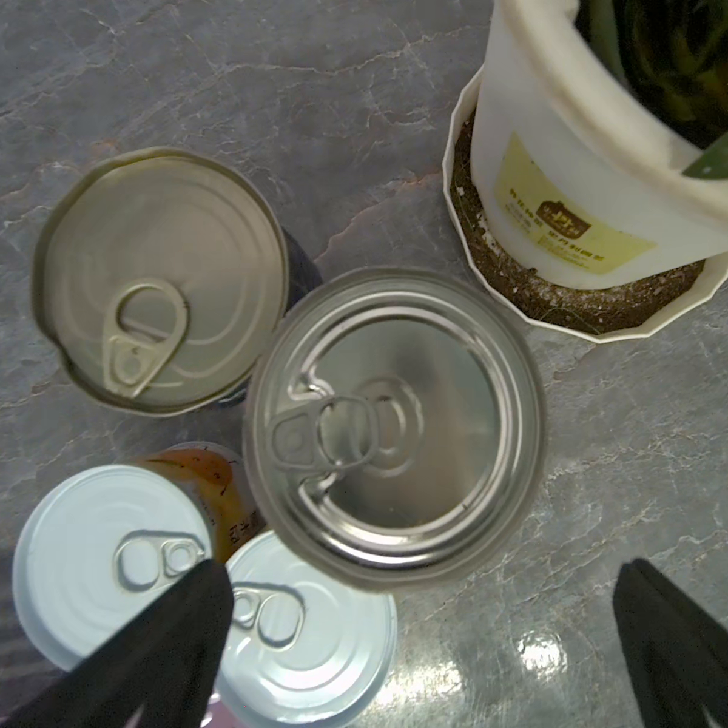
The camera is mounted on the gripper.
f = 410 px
<question>From this photo, how wide is the can near (171, 271)?</question>
<answer>That'd be about 0.071 metres.</answer>
<question>What is the distance between the camera and the can near (171, 271)?</question>
<answer>0.119 metres.</answer>
